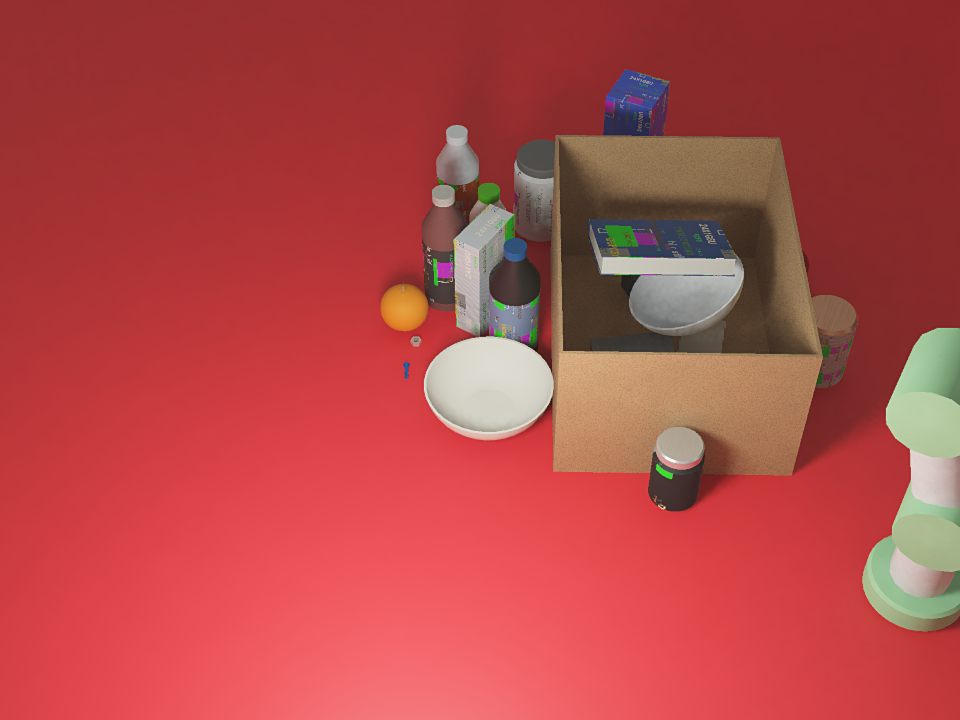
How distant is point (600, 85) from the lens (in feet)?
7.43

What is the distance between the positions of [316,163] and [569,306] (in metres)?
0.50

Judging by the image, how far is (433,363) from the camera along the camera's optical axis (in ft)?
5.81

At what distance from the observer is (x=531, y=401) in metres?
1.78

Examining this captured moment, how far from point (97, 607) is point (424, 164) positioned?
882 millimetres

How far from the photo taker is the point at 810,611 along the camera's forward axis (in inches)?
62.08

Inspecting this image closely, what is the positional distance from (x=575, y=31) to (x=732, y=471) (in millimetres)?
986

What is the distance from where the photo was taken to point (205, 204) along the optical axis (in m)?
2.07

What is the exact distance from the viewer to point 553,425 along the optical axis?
5.685ft

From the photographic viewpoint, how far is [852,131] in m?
2.18

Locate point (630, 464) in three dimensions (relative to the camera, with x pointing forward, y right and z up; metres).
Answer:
(1.703, 0.189, -0.131)

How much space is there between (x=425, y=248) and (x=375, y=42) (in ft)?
2.16

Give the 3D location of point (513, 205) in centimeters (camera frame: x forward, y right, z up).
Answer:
(206.2, 5.1, 23.5)

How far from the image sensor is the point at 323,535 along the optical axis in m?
1.65

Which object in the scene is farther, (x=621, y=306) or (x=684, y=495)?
(x=621, y=306)

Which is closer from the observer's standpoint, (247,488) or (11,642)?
(11,642)

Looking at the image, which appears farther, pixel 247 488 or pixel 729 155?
pixel 729 155
